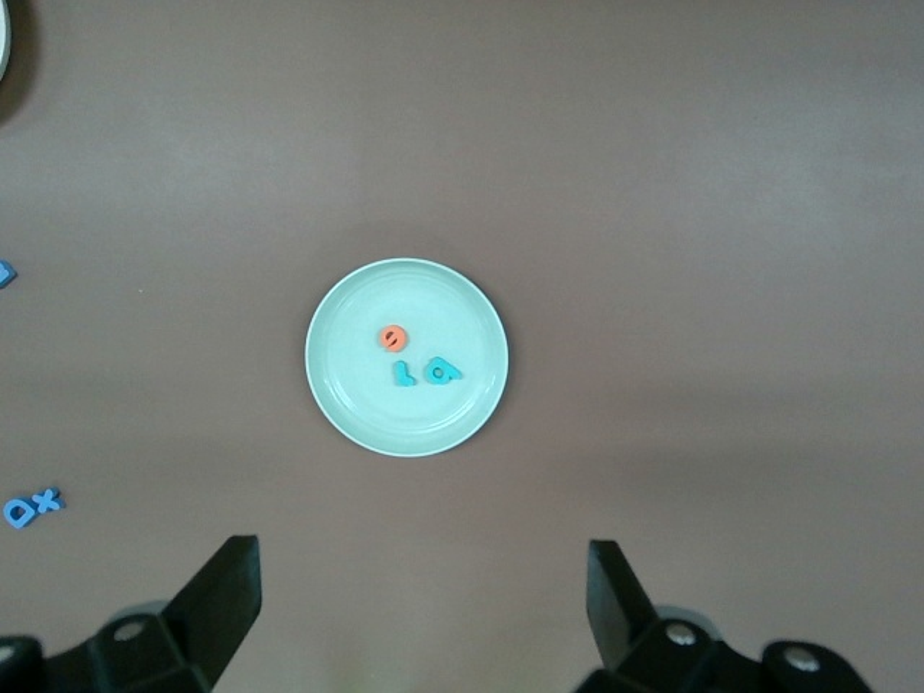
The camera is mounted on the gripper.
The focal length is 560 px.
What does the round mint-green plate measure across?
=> Around 19.8 centimetres.
